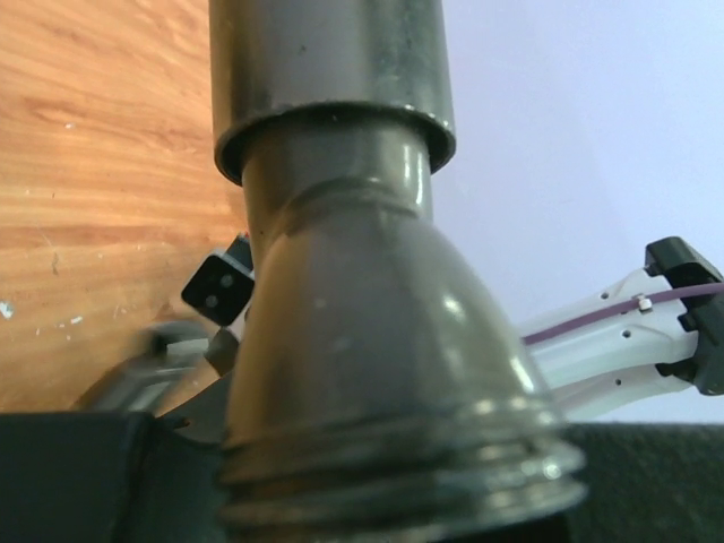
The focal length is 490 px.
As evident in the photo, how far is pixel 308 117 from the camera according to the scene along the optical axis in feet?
0.322

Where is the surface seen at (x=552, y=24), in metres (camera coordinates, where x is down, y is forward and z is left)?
(-0.400, 0.800, -0.308)

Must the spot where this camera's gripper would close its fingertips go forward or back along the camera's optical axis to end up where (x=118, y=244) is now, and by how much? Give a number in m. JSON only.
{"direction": "forward", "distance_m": 0.187}

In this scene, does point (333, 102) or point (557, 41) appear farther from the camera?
point (557, 41)

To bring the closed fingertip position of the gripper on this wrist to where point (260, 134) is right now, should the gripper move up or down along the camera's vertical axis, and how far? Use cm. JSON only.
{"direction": "up", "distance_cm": 4.9}

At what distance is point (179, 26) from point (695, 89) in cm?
74.6

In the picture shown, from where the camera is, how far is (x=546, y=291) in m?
0.836

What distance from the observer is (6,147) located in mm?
283

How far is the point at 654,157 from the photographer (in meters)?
0.777

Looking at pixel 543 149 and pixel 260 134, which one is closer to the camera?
pixel 260 134

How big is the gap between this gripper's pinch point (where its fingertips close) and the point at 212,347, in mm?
172

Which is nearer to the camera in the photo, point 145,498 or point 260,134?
point 145,498

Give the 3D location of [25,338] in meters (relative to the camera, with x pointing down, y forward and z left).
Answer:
(0.035, 0.247, 0.176)

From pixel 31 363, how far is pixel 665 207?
853 millimetres

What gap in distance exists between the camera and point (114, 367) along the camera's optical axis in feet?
0.956

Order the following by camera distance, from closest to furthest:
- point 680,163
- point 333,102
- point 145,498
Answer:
point 145,498, point 333,102, point 680,163

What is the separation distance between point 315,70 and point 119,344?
0.867ft

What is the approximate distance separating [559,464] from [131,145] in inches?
16.91

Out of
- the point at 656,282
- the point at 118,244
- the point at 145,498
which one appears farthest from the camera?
the point at 656,282

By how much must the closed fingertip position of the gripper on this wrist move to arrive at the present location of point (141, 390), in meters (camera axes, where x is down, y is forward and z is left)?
(0.052, 0.137, 0.126)

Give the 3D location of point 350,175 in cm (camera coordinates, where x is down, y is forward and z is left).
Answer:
(-1.8, 9.2, 0.2)

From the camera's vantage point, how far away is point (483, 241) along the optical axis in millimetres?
858

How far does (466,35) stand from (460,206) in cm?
28.9

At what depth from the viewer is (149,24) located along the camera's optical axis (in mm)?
515

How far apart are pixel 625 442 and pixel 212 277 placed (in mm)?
313

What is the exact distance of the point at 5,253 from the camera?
0.838ft

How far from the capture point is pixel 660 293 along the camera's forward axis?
1.167 feet
